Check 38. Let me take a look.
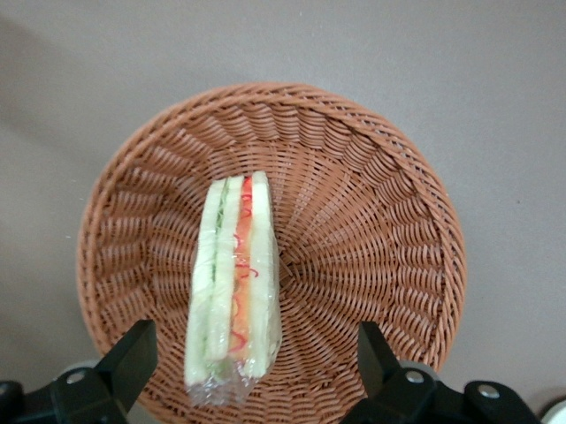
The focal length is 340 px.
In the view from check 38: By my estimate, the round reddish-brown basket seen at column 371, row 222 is 28.8 cm from the camera.
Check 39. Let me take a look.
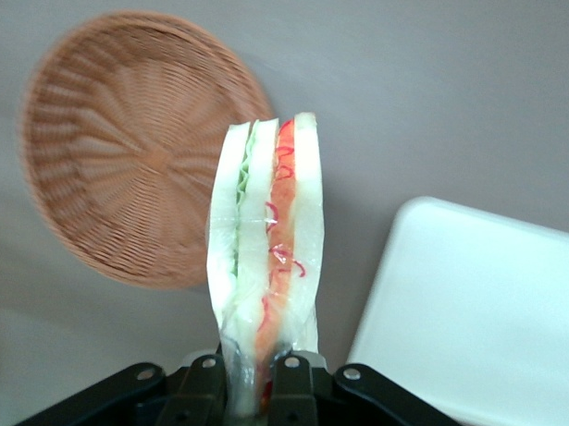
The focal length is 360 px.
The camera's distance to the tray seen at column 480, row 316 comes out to 43.0 cm.
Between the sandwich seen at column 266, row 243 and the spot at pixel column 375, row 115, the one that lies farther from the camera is the spot at pixel column 375, row 115.
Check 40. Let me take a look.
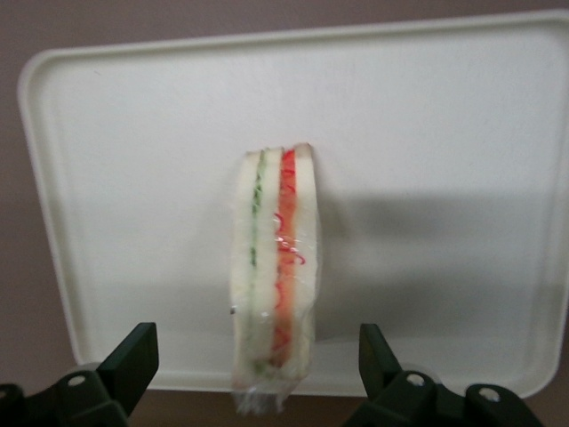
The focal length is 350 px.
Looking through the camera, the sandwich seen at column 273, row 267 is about 18.9 cm away.
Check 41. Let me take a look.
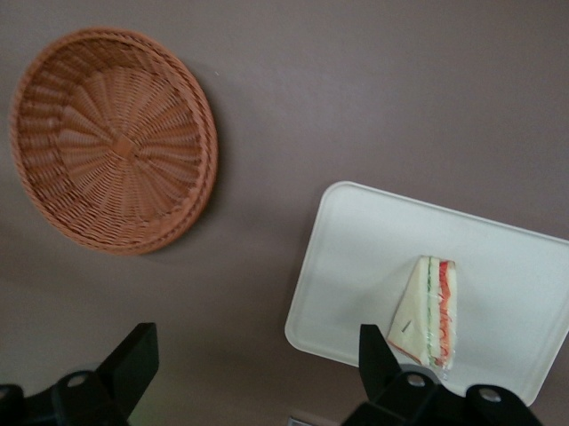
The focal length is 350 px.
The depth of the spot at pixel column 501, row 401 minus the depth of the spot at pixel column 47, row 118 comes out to -39.2 cm.
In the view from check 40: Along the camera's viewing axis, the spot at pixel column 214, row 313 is 27.7 cm out.
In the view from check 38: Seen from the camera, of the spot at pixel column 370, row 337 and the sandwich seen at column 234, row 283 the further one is the sandwich seen at column 234, row 283.
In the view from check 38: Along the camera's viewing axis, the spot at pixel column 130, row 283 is 29.4 cm out.
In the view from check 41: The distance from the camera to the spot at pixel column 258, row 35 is 45.3 cm.
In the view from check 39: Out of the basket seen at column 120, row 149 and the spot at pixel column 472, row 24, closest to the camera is the spot at pixel column 472, row 24.
